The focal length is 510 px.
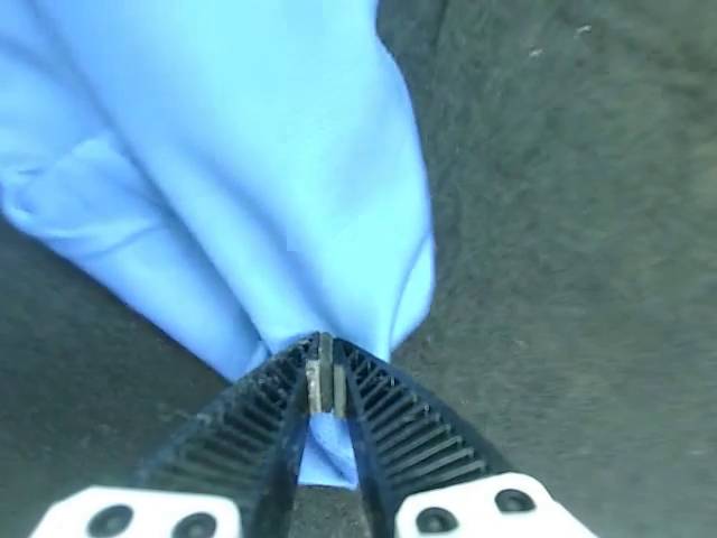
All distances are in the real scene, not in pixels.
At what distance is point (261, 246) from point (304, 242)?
0.011 meters

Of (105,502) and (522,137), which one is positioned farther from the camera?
(522,137)

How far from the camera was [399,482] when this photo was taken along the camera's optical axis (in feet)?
0.273

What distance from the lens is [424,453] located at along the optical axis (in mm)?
89

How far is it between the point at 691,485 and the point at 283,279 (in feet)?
0.501

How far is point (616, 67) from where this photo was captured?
0.418 feet

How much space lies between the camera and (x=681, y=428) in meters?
0.160

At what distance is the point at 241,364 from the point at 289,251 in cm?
3.7

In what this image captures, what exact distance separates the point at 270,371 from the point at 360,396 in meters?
0.021

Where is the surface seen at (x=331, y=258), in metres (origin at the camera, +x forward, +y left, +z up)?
(0.121, 0.005, 0.001)

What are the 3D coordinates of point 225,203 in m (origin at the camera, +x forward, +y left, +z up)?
(0.120, 0.030, 0.014)

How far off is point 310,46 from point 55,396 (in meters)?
0.128

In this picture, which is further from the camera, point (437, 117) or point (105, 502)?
point (437, 117)

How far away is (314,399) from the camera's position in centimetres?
11.8

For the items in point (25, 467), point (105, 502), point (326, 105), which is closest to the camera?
point (105, 502)

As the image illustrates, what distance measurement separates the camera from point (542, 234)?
0.461ft

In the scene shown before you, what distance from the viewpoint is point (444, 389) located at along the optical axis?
15.6 centimetres

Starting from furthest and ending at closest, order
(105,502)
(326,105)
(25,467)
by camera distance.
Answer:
1. (25,467)
2. (326,105)
3. (105,502)

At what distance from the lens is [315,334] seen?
128 millimetres

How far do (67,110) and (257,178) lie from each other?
1.95 inches

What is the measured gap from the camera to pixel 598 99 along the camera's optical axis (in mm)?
130

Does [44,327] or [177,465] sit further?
[44,327]

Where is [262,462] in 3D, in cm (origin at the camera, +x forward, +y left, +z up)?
(8.8, 1.5, -3.4)
